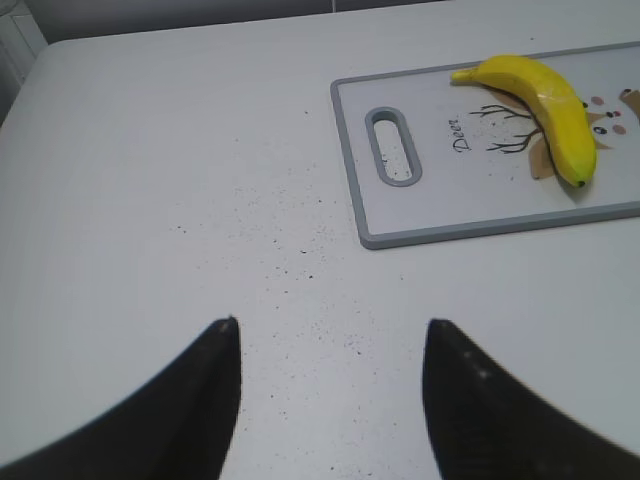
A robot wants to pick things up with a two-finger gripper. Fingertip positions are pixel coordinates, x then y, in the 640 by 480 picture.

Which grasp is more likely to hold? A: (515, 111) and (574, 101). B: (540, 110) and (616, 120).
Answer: A

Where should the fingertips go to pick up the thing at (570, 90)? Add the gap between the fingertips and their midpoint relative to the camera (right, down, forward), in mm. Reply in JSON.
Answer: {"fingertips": [[510, 124], [583, 99]], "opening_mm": 80, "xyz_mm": [213, -107, 469]}

